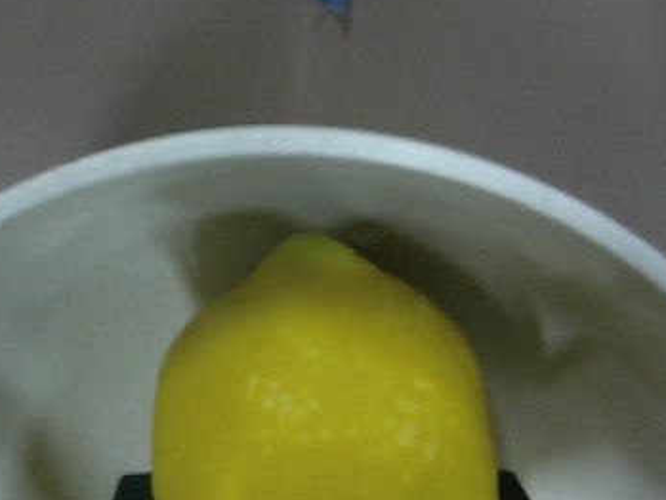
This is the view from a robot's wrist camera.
**Question:** Is the camera closer to the point at [279, 407] than to the point at [90, 302]?
**Answer:** yes

**Question:** Depth to the point at [279, 201], please. (in inches) Digits only.
**Answer:** 5.9

**Question:** Can you tell me whether the point at [327, 458] or the point at [65, 54] is closer to the camera?
**Answer:** point at [327, 458]

**Question:** Estimate how far from the lens the point at [155, 90] is. (in inches) Digits only.
**Answer:** 6.7

**Question:** What's the depth of the point at [441, 8] in this frame (inches)? Digits only.
**Answer:** 6.7

**Question:** What's the as-the-crow-flies distance from the point at [279, 407] to the point at [279, 201] (inches)? Digits only.
**Answer:** 1.5

**Question:** The point at [441, 8] to the point at [327, 458], how far (inches)? Digits only.
**Answer:** 3.5

**Question:** Find the distance between the point at [90, 302] and the point at [155, 90]. (in inches) Digits only.
**Answer:** 1.7

